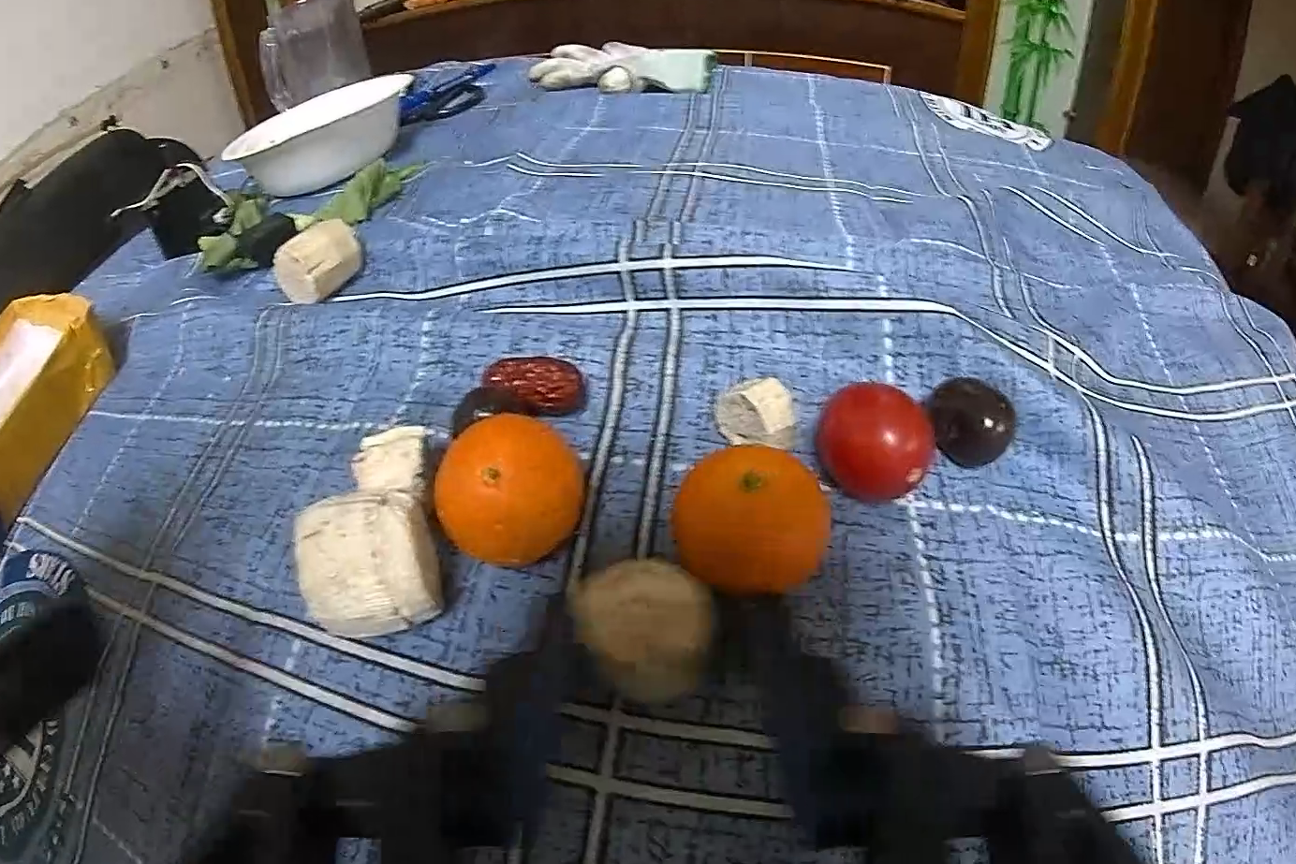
Suppose I mirror this picture across its horizontal axis. Would the small dark fruit at (x=970, y=413) then appear on the left or right?

right

Suppose someone pokes the small dark fruit at (x=970, y=413) so it slides left in the picture; does it go away from the centre or toward the centre of the frame?

toward the centre

